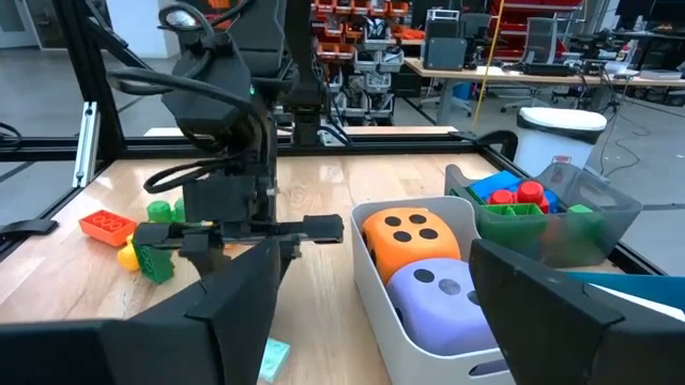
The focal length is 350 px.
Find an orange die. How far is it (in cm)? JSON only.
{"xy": [408, 235], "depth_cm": 31.9}
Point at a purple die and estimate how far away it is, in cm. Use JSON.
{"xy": [431, 292], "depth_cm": 25.6}
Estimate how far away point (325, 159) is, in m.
0.680
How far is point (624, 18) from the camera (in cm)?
464.3
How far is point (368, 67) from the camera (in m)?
2.157
